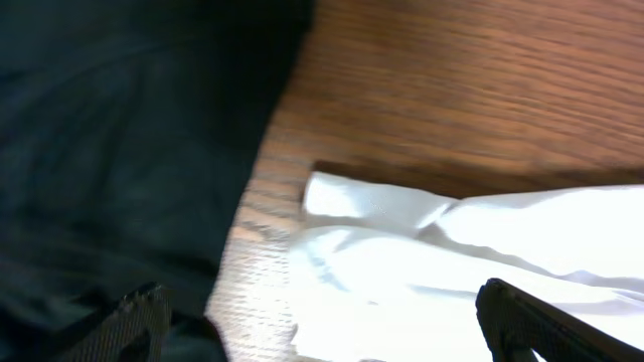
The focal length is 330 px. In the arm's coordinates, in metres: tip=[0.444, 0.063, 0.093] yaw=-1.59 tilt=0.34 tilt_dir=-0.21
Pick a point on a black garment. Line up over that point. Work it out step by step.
Black garment: at (144, 79)
Where the gripper would land: (312, 219)
Error right in the picture ≈ -0.091 m
Error up in the picture ≈ 0.077 m
Picture right, in the arm's axes = (cos(yaw), sin(yaw)) = (cos(-1.59), sin(-1.59)) = (-0.019, -1.000)
Picture up, in the arm's axes = (-sin(yaw), cos(yaw)) = (1.000, -0.019)
Move = error right · picture right + error up · picture up = -0.091 · (-0.019, -1.000) + 0.077 · (1.000, -0.019) = (0.079, 0.090) m
Goal = tip + move = (0.444, 0.063) + (0.079, 0.090) = (0.523, 0.153) m
Length of the move = √(0.079² + 0.090²) = 0.120 m
Lined up to begin with (within 0.02 m)? 0.120 ≥ 0.02, so no
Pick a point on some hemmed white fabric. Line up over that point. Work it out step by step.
Hemmed white fabric: at (398, 247)
Where the gripper would land: (312, 219)
Error right in the picture ≈ 0.048 m
Error up in the picture ≈ -0.014 m
Picture right, in the arm's axes = (cos(yaw), sin(yaw)) = (cos(-1.59), sin(-1.59)) = (-0.019, -1.000)
Picture up, in the arm's axes = (-sin(yaw), cos(yaw)) = (1.000, -0.019)
Move = error right · picture right + error up · picture up = 0.048 · (-0.019, -1.000) + (-0.014) · (1.000, -0.019) = (-0.015, -0.048) m
Goal = tip + move = (0.444, 0.063) + (-0.015, -0.048) = (0.429, 0.015) m
Length of the move = √((-0.015)² + (-0.048)²) = 0.050 m
Lined up to begin with (within 0.02 m)? 0.050 ≥ 0.02, so no
